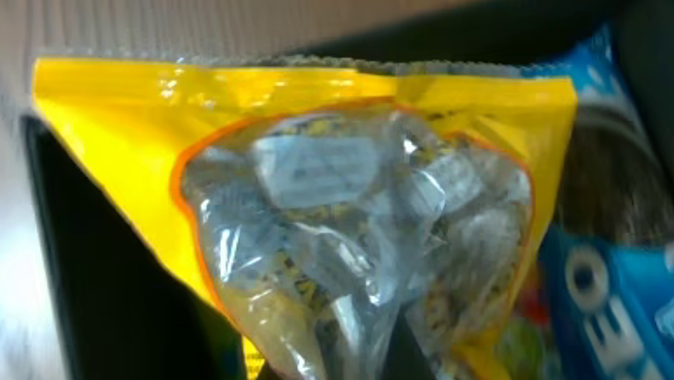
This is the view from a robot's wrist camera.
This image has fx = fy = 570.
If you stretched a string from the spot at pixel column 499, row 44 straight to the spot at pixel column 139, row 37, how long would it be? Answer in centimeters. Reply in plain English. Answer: The 3D distance between the spot at pixel column 499, row 44 and the spot at pixel column 139, row 37 comes to 15cm.
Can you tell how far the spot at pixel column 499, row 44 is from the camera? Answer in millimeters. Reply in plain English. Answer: The spot at pixel column 499, row 44 appears at a camera distance of 172mm.
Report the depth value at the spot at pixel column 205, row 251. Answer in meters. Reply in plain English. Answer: The distance from the camera to the spot at pixel column 205, row 251 is 0.10m.
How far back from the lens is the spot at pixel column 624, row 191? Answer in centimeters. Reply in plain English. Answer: Looking through the camera, the spot at pixel column 624, row 191 is about 16cm away.
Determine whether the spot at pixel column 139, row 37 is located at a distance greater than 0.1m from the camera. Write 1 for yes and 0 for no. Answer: 1
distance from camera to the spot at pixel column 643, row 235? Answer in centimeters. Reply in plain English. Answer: In this image, the depth of the spot at pixel column 643, row 235 is roughly 16cm.
